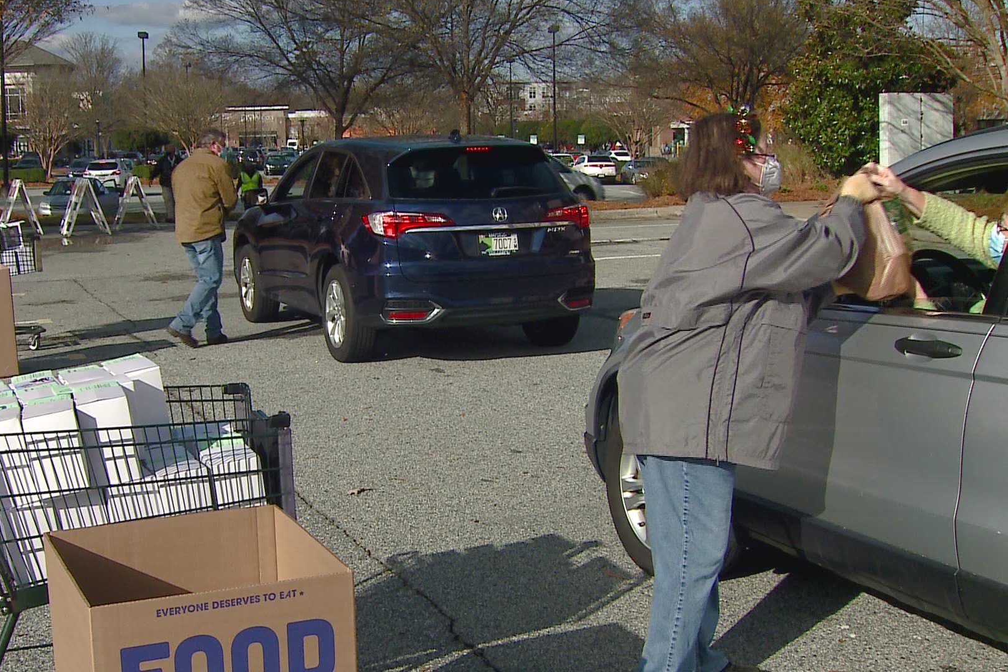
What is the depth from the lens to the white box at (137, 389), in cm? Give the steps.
Edges: (129, 355), (145, 425)
True span across the line of sight ≈ 22.3 cm
Apparent span = sqrt((145 - 129)^2 + (425 - 355)^2) = 72 px
Focal length ≈ 1150 px
Distance = focal length * true span / apparent span = 1150 * 22.3 / 72 = 356.2 cm
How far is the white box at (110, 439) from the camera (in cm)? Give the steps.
Edges: (97, 382), (118, 484)
True span across the line of sight ≈ 28.7 cm
Apparent span = sqrt((118 - 97)^2 + (484 - 382)^2) = 104 px
Distance = focal length * true span / apparent span = 1150 * 28.7 / 104 = 317.4 cm
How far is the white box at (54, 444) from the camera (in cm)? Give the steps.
Edges: (47, 398), (64, 490)
True span across the line of sight ≈ 24.8 cm
Apparent span = sqrt((64 - 47)^2 + (490 - 398)^2) = 94 px
Distance = focal length * true span / apparent span = 1150 * 24.8 / 94 = 303.4 cm
